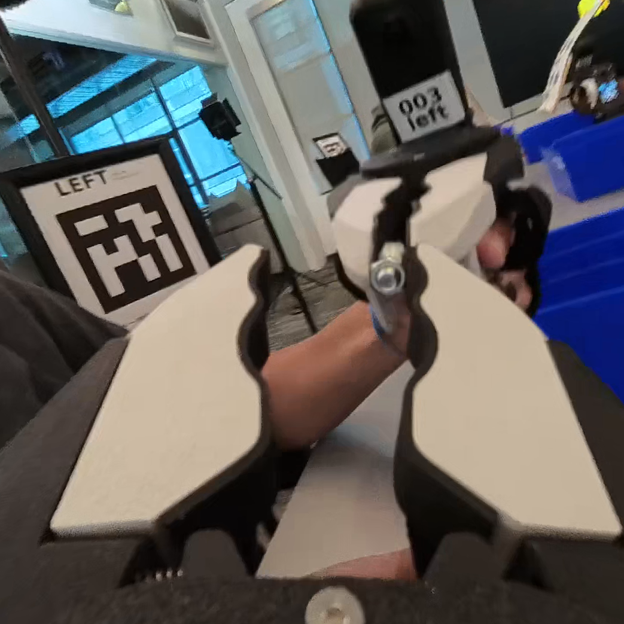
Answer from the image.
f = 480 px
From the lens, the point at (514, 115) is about 415.8 cm away.
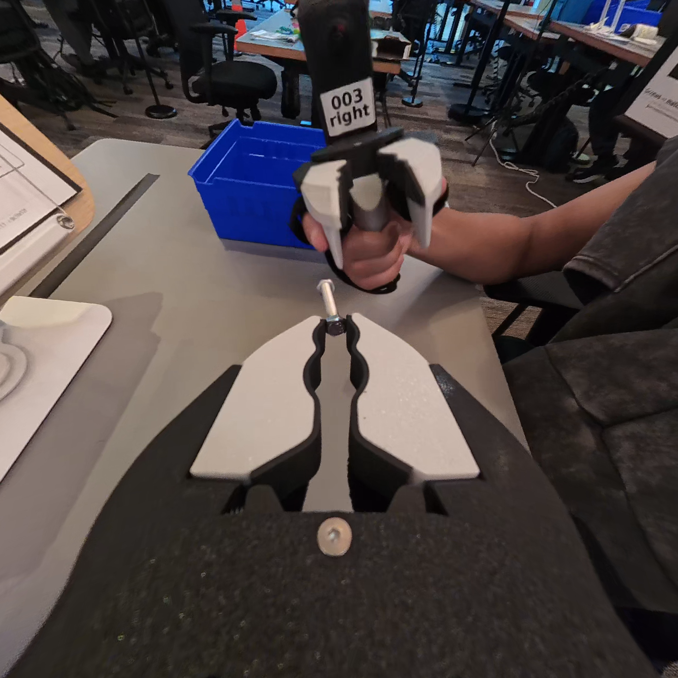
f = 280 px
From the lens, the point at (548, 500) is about 5.8 cm away.
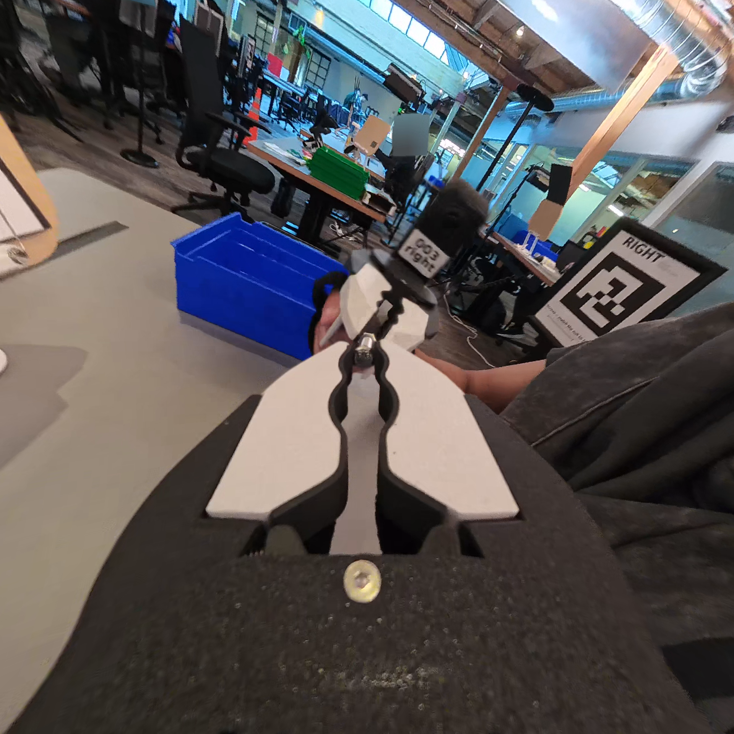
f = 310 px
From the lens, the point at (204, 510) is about 6.3 cm away.
